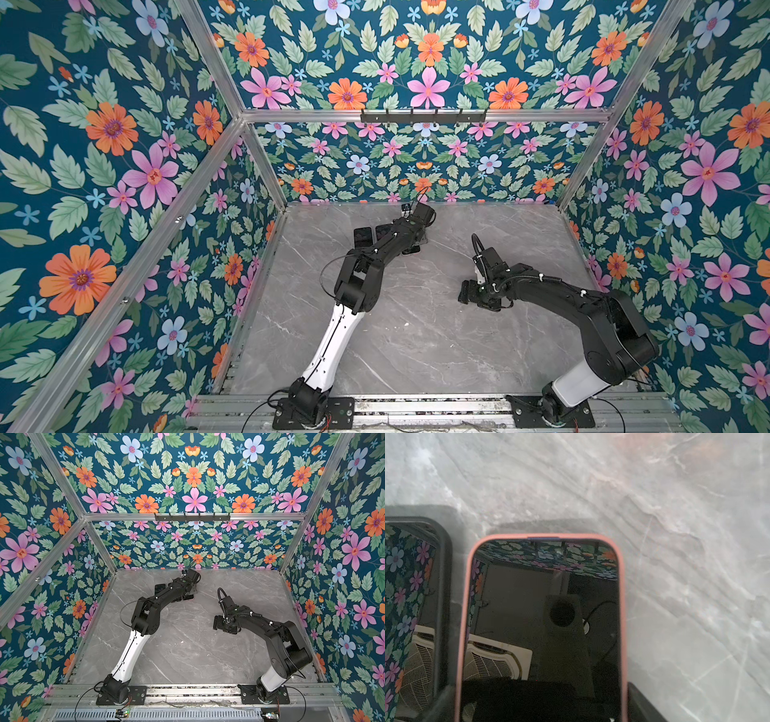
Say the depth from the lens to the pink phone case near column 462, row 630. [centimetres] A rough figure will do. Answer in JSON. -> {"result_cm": 9}
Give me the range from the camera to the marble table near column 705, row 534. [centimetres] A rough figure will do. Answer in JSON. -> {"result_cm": 13}
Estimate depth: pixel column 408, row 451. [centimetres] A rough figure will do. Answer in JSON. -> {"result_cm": 10}
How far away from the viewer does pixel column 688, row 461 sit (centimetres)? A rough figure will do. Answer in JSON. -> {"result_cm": 13}
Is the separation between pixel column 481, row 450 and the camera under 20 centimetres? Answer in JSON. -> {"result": true}
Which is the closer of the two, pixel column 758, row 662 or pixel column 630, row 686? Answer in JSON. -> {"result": "pixel column 630, row 686"}
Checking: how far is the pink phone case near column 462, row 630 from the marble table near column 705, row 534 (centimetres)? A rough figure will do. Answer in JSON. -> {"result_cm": 13}
